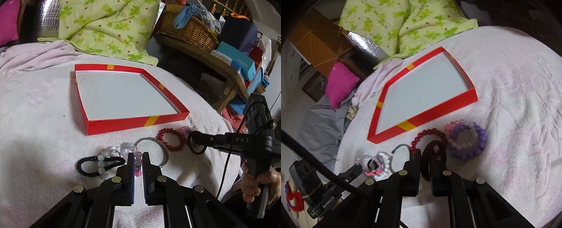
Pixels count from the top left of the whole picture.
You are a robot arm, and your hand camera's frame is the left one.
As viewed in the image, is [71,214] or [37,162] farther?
[37,162]

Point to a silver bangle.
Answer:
[164,153]

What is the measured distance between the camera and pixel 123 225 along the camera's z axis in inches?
3.82

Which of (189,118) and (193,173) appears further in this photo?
(189,118)

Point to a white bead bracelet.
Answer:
[101,164]

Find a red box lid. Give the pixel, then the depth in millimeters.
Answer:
(136, 123), 224 millimeters

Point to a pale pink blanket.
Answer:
(28, 127)

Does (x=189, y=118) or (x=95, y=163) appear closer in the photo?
(x=95, y=163)

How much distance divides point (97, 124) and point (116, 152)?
52 millimetres

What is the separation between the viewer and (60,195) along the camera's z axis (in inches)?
3.82

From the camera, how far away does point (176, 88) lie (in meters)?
0.530

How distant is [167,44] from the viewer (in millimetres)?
865

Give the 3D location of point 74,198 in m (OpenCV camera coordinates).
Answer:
(-0.040, 0.051, 0.053)

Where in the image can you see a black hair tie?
(89, 166)

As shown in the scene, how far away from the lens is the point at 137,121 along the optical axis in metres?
0.221

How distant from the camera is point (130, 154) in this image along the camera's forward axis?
0.118 metres

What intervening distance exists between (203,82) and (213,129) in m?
0.666

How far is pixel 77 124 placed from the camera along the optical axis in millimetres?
191

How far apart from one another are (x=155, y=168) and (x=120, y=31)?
0.914 metres

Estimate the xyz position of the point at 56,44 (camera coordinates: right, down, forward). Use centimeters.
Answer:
(-35.4, -31.4, 36.7)

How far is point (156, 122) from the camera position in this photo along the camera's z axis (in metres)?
0.256

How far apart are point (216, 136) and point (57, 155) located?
24.5 cm

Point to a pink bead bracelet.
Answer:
(137,157)
